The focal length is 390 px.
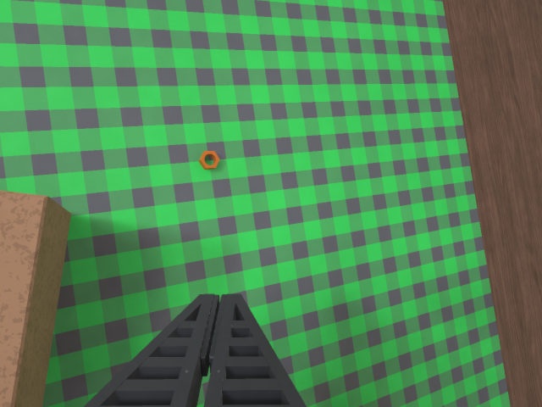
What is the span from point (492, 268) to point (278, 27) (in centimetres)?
123.1

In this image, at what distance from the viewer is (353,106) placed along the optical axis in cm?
26.6

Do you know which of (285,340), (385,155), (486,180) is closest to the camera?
(285,340)

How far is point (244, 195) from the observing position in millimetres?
231

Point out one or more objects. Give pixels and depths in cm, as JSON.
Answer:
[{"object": "nut", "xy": [212, 156], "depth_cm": 22.2}]

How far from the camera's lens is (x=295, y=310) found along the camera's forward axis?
0.24 m

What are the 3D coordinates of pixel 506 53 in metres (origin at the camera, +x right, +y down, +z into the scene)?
(0.804, -0.509, 1.335)

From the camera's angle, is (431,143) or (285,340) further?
(431,143)

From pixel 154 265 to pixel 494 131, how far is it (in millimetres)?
1360

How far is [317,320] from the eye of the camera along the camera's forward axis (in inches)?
9.53

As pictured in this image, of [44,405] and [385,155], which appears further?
[385,155]

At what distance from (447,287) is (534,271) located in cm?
126.6

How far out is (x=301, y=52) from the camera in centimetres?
25.4

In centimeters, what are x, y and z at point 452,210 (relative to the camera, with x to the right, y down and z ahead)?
(13.6, 0.5, 29.3)

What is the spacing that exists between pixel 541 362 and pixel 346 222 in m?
1.40

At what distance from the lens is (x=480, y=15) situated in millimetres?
1300

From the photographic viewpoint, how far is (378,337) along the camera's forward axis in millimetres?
259

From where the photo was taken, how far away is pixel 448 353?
280 mm
